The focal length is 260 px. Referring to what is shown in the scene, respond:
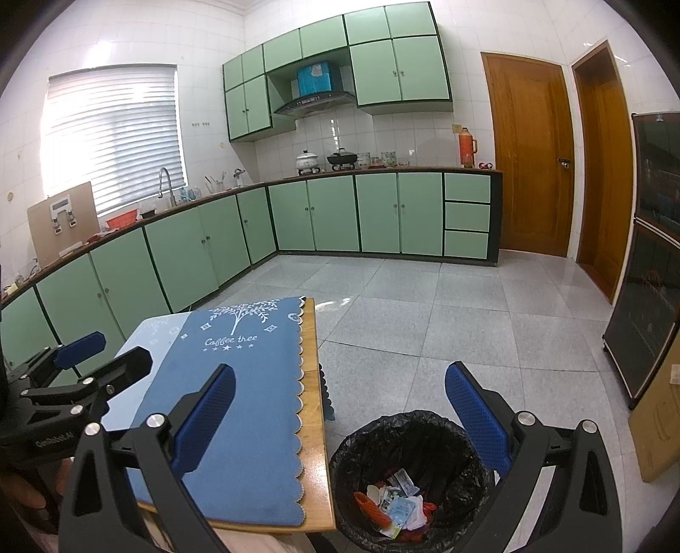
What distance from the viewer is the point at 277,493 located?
23.3 cm

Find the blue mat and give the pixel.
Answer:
[238, 404]

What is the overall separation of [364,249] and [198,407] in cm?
222.8

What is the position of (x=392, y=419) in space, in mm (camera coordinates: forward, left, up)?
(525, -118, -289)

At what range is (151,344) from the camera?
525mm

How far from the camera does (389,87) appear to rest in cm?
158.6

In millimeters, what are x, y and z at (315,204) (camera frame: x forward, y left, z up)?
(2248, 221, 763)

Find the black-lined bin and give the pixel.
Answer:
(459, 429)

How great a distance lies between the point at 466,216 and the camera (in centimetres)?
176.0

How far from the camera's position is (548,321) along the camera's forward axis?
3.737 feet

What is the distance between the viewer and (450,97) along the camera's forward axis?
1.45m

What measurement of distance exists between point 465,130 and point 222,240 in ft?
7.12

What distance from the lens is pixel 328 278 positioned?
2.00 meters

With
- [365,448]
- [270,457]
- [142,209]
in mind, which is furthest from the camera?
[142,209]

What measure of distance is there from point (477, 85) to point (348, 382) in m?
2.61

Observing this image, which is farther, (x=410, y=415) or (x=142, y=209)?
(x=142, y=209)

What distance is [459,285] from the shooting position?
165.3cm

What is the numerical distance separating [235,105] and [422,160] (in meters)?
2.06

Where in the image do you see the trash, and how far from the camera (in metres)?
(395,502), 0.490 metres

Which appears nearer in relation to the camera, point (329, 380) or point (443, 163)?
point (329, 380)
